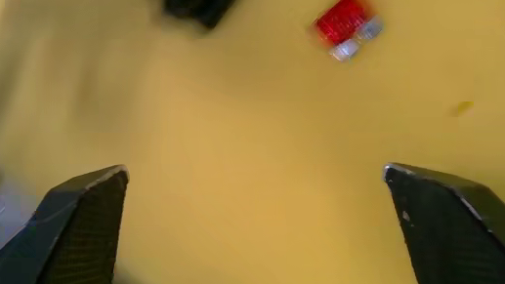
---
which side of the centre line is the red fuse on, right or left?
right

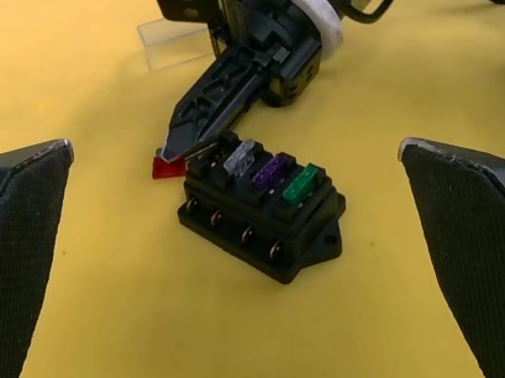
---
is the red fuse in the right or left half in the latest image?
left

